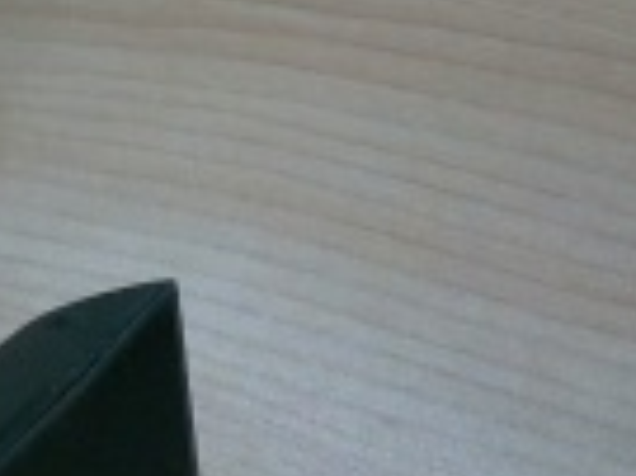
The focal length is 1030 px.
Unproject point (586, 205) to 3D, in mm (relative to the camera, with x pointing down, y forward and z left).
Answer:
(-6, 168, -45)

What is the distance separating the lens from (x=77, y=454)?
78mm

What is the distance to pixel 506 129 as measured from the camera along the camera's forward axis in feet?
0.596

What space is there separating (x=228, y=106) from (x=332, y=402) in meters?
0.067

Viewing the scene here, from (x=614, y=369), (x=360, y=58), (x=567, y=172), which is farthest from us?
(x=360, y=58)

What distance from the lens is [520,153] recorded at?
0.178m

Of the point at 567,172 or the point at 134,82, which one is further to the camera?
the point at 134,82

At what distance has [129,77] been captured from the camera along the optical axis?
21.3cm

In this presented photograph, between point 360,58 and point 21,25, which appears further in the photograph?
point 21,25

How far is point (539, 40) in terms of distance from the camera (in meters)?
0.191

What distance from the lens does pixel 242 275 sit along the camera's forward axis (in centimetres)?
18.0

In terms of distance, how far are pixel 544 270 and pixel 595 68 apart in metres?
0.044

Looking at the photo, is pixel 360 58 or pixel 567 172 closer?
pixel 567 172

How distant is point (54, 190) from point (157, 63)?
32mm

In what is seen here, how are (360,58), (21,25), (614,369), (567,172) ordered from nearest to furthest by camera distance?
(614,369)
(567,172)
(360,58)
(21,25)

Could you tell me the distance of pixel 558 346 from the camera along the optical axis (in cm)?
15.6

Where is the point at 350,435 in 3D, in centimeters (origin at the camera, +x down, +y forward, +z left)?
(3.0, 15.9, -0.5)

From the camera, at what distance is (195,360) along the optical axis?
17.4cm

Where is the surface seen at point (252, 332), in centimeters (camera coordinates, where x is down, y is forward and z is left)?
(1.5, 17.4, 1.0)

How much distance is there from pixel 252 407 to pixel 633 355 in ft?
0.197

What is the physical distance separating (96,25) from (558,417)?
0.422 ft

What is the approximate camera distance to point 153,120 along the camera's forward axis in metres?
0.206

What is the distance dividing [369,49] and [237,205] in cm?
4.0
